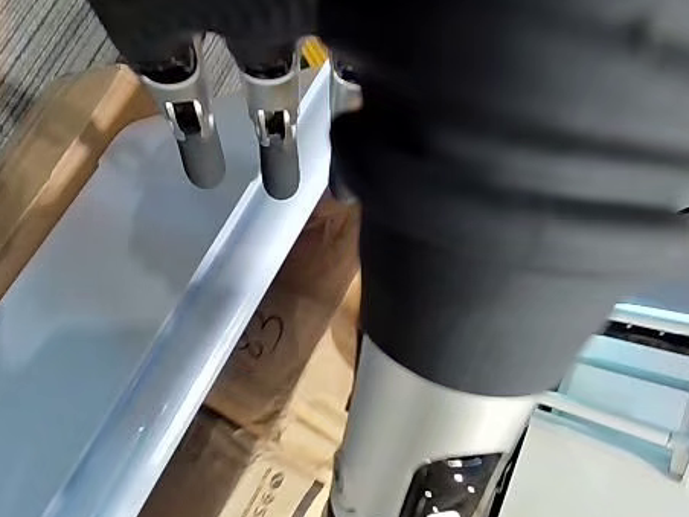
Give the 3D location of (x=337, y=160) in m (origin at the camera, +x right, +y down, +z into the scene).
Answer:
(-0.001, -0.015, 0.072)

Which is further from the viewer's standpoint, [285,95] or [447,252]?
[285,95]

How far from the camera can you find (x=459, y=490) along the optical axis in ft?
0.291

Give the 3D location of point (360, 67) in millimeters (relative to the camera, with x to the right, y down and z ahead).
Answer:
(2, -25, 63)

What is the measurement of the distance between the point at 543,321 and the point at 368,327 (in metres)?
0.030

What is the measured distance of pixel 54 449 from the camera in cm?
17.7

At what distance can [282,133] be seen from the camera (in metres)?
0.143

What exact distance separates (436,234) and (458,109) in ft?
0.052

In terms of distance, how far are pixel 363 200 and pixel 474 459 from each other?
5.4 centimetres

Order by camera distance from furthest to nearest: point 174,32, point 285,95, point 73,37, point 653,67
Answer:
point 73,37, point 285,95, point 174,32, point 653,67

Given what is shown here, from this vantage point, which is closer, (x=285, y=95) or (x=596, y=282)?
(x=596, y=282)

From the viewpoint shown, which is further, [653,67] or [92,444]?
[92,444]

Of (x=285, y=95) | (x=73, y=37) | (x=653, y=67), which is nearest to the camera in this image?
(x=653, y=67)

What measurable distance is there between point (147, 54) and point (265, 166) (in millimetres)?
63

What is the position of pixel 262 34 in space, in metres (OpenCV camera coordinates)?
(-0.013, -0.036, 0.079)

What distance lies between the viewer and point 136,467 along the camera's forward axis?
0.167 meters

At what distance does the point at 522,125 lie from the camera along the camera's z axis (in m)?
0.053

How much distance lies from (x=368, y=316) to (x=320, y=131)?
0.159 metres

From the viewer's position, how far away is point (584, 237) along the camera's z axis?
60 mm

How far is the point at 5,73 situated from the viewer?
1.589 ft

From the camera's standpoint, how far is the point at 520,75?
0.051 m

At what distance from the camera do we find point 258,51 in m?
0.105
